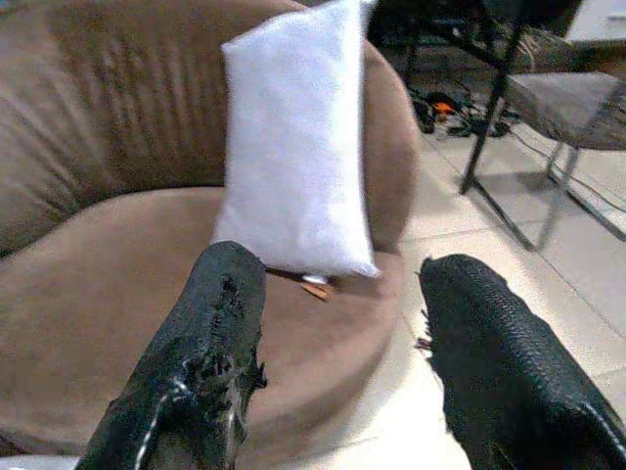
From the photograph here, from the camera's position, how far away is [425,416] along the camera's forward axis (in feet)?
2.827

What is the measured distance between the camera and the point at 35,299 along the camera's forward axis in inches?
22.94

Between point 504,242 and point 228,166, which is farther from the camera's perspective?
point 504,242

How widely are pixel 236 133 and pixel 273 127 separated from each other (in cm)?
7.4

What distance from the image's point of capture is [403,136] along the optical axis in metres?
0.648

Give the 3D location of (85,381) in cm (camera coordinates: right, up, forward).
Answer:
(-28.3, -18.6, 50.0)

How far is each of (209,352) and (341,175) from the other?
521 millimetres

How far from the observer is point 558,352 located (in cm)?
6.4

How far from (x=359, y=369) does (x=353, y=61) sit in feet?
1.482

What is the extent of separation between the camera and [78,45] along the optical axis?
0.714m

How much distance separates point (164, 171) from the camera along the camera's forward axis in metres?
0.828

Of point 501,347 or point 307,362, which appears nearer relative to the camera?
point 501,347

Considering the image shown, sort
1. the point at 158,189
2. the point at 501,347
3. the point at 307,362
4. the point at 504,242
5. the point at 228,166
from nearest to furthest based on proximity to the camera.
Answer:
1. the point at 501,347
2. the point at 307,362
3. the point at 228,166
4. the point at 158,189
5. the point at 504,242

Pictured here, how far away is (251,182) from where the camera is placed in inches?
23.47

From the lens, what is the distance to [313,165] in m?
0.566

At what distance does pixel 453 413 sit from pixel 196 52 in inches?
31.78

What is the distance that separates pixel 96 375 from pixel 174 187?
0.450 meters

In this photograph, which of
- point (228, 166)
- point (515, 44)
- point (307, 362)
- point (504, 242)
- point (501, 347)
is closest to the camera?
point (501, 347)

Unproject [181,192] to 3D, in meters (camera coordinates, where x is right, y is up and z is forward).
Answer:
(-0.275, 0.084, 0.840)

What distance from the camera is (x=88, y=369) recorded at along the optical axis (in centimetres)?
50.8

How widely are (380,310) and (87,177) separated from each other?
61.0 cm

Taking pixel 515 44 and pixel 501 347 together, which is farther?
pixel 515 44

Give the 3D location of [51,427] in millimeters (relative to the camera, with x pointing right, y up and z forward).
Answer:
(-311, -232, 480)
